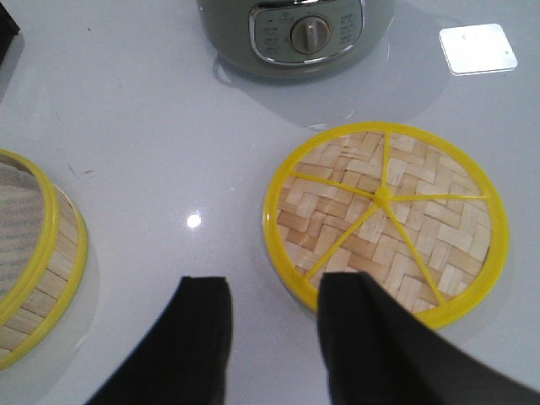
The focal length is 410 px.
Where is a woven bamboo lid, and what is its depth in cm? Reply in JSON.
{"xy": [380, 198], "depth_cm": 37.4}
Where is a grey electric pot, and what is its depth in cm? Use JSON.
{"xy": [278, 38], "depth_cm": 43.8}
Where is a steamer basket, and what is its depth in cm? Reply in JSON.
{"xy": [44, 242], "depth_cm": 35.9}
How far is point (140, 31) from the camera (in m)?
0.60
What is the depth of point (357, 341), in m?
0.09
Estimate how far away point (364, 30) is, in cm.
45.9
